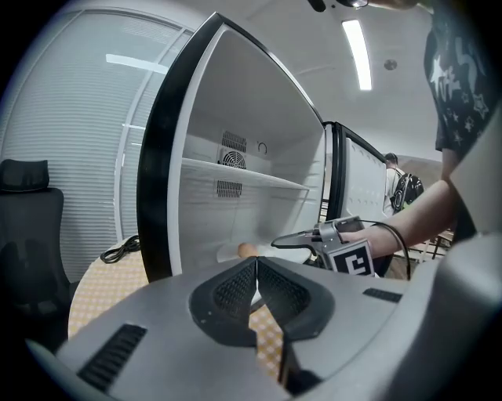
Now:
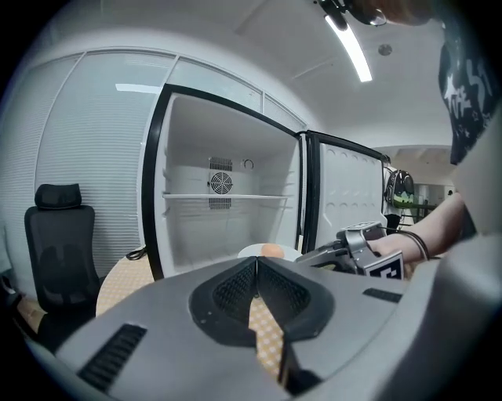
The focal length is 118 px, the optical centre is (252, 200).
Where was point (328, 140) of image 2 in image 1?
[351, 136]
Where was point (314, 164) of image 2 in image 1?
[341, 157]
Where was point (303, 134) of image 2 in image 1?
[329, 125]
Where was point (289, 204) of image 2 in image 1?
[311, 196]
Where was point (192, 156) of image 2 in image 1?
[203, 125]
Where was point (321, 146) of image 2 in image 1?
[347, 140]
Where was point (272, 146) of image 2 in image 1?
[297, 131]
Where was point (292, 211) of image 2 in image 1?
[314, 204]
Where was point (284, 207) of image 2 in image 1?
[304, 199]
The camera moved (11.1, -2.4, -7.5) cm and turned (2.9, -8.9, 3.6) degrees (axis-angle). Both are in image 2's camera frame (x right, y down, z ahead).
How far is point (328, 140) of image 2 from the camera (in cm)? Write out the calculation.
Match in image 1: (351, 136)
Lens distortion: too large to triangulate
Estimated depth ~ 33.2 cm
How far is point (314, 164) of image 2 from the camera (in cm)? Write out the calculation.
Match in image 1: (341, 157)
Lens distortion: too large to triangulate
Estimated depth ~ 33.2 cm
